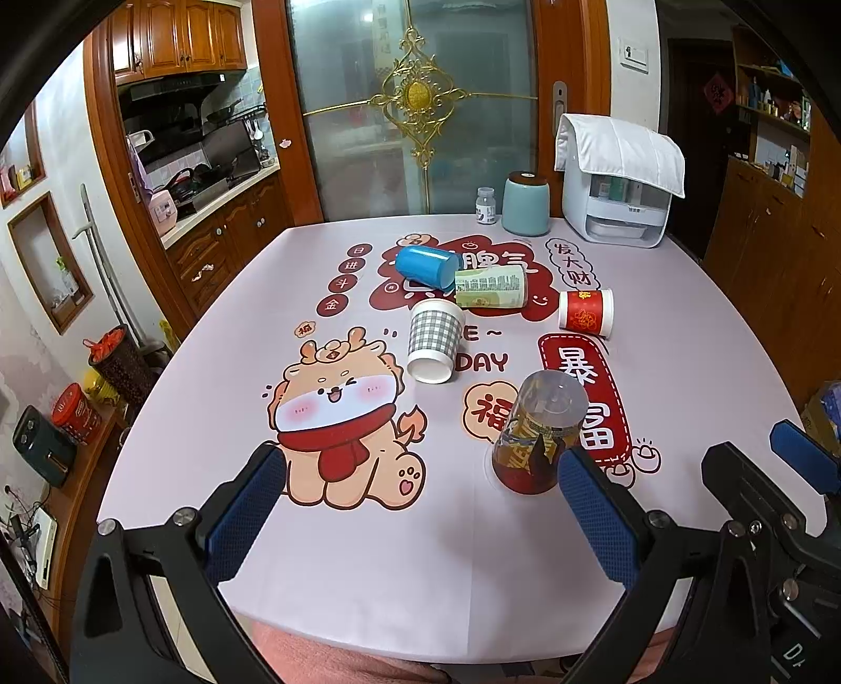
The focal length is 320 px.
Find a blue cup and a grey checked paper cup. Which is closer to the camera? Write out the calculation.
Blue cup: pixel (427, 267), depth ≈ 50.6 cm
Grey checked paper cup: pixel (435, 337), depth ≈ 37.3 cm
Depths: 37.3 < 50.6
Closer to the camera: grey checked paper cup
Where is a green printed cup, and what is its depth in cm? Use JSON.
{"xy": [492, 287], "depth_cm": 45.2}
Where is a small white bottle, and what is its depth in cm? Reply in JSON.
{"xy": [486, 207], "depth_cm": 70.0}
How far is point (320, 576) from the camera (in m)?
0.243
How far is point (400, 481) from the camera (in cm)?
31.1
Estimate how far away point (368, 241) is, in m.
0.711
